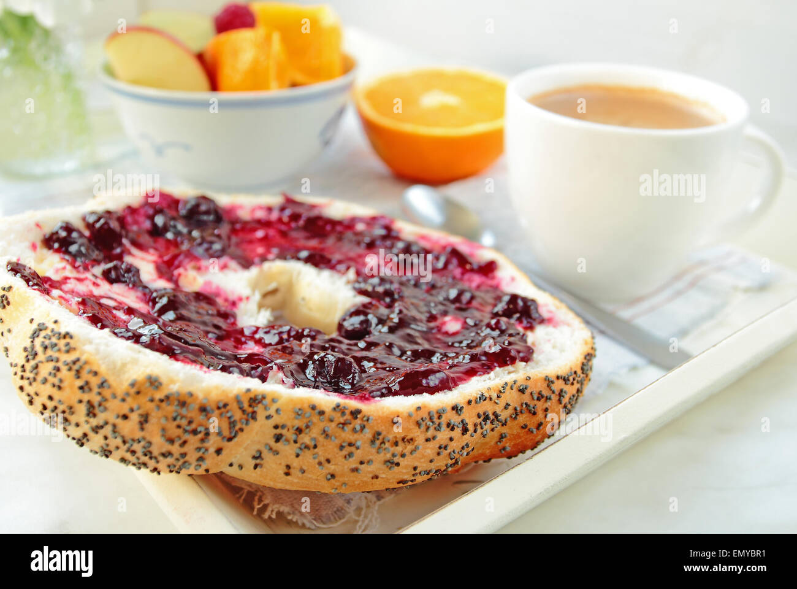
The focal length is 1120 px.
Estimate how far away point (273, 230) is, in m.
0.43
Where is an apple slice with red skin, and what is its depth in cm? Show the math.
Position in the image: (154, 61)
Endpoints: (105, 43), (209, 80)
Size in pixels = √((209 - 105)² + (80 - 43)²) = 110 px
True size ≈ 4.8 cm
Distance from the camera = focal length · true size / size in pixels = 1120 · 4.8 / 110 = 48.9 cm
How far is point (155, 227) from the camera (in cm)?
41.6
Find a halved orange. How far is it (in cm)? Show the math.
Position in the image: (434, 122)
Endpoints: (359, 116), (503, 125)
Size in pixels = √((503 - 359)² + (125 - 116)²) = 144 px
True size ≈ 6.9 cm
Distance from the camera = focal length · true size / size in pixels = 1120 · 6.9 / 144 = 53.7 cm
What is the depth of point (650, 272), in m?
0.45
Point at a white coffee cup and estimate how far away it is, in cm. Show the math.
Position in the image: (626, 180)
Endpoints: (509, 180), (781, 178)
Size in pixels = √((781 - 509)² + (180 - 178)²) = 272 px
True size ≈ 10.6 cm
Distance from the camera = focal length · true size / size in pixels = 1120 · 10.6 / 272 = 43.6 cm
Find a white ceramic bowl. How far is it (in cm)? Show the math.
Position in the image: (231, 129)
Endpoints: (126, 130), (336, 126)
Size in pixels = √((336 - 126)² + (130 - 126)²) = 210 px
True size ≈ 9.4 cm
Distance from the camera = focal length · true size / size in pixels = 1120 · 9.4 / 210 = 50.1 cm
